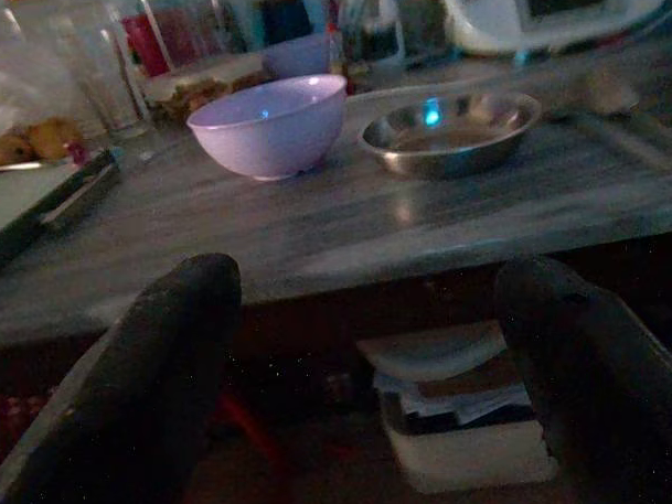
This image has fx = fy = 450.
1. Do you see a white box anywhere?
yes
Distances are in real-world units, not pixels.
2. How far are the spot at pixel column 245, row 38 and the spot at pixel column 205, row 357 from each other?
Roughly 860 mm.
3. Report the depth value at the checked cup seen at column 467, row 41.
I'd need a view that shows the checked cup, and this one doesn't.
